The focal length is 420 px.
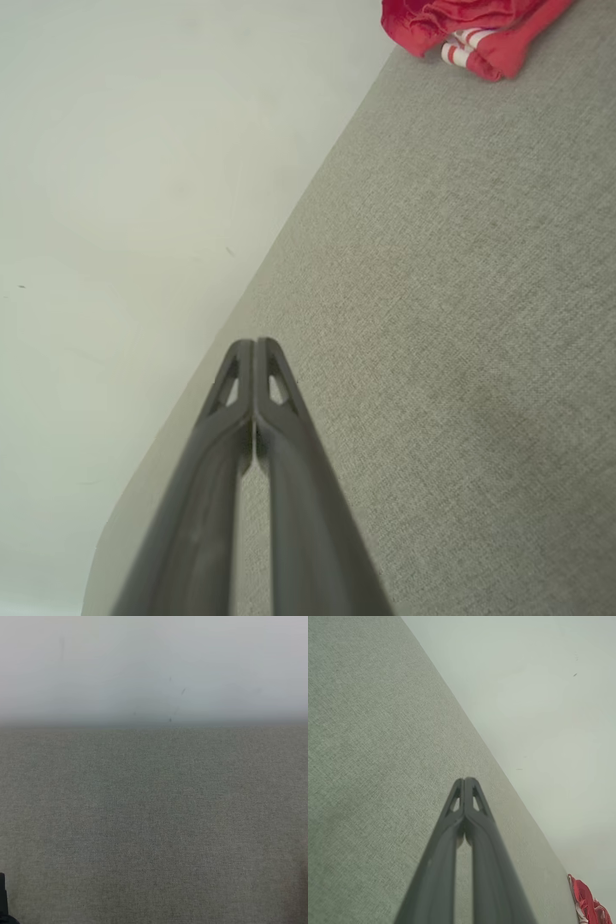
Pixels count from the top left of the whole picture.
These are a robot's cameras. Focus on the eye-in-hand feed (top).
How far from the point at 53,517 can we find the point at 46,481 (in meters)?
0.113

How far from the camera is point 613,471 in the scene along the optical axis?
13.0 centimetres

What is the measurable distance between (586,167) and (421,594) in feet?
0.597

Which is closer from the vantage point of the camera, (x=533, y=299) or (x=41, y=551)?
(x=533, y=299)

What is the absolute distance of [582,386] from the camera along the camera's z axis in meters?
0.147

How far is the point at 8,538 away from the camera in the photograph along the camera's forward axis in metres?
0.790

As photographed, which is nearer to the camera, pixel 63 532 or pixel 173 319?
pixel 173 319

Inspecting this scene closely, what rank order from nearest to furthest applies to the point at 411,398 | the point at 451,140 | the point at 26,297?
the point at 411,398
the point at 451,140
the point at 26,297

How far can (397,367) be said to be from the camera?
223mm

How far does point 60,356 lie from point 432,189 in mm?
616

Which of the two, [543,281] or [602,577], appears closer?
[602,577]

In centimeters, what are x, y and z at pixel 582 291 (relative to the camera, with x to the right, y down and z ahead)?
(9.9, -0.6, 16.0)

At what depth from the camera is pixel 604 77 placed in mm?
192

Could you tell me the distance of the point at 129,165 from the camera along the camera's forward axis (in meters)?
0.541

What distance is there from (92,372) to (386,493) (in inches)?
24.06

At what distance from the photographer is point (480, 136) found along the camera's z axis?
0.250 m

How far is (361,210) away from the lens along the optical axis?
13.44 inches

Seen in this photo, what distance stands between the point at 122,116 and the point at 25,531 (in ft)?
2.761

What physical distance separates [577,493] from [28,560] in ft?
3.666

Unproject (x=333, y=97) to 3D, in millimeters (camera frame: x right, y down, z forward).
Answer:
(30, -266, 556)

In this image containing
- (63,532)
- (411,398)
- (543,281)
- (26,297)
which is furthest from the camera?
(63,532)

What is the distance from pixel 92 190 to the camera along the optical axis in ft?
1.788

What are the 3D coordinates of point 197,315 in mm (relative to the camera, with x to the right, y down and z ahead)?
(-174, 11, 653)
